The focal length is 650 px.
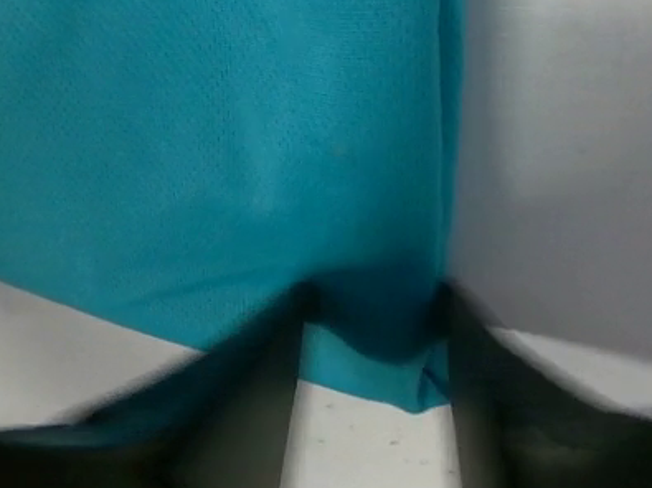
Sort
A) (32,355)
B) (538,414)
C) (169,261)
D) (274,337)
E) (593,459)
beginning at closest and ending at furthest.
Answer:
(593,459)
(538,414)
(274,337)
(169,261)
(32,355)

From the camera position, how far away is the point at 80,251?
0.608ft

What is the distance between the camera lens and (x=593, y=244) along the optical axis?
120 millimetres

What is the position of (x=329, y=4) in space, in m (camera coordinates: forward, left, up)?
(0.111, -0.001, 0.042)

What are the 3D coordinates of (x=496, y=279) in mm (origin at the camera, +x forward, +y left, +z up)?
(136, -36, -8)

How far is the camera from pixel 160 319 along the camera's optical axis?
183 mm

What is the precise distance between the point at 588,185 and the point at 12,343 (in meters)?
0.230

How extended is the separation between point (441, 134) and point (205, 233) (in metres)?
0.065

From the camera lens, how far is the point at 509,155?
119mm

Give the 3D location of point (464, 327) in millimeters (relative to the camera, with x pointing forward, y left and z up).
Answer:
(113, -24, -15)

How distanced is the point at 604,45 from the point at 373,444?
13.2cm

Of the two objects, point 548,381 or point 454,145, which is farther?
point 454,145

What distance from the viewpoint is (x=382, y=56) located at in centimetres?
11.2

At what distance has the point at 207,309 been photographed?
17.2cm

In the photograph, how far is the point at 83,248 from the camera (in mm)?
184

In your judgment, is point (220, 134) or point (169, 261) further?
point (169, 261)

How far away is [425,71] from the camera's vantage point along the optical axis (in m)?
0.111

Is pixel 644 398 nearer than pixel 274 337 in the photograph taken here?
No

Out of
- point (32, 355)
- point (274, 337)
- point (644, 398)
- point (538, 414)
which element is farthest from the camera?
point (32, 355)

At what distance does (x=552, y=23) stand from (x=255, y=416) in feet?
0.249

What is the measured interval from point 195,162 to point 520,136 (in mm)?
72

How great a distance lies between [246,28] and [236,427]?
3.13 inches

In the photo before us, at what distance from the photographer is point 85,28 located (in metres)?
0.142
